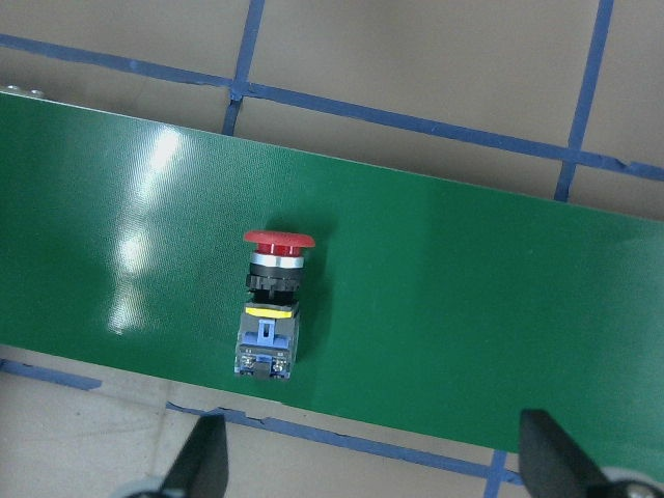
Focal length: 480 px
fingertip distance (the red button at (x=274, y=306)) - 12.0 centimeters.
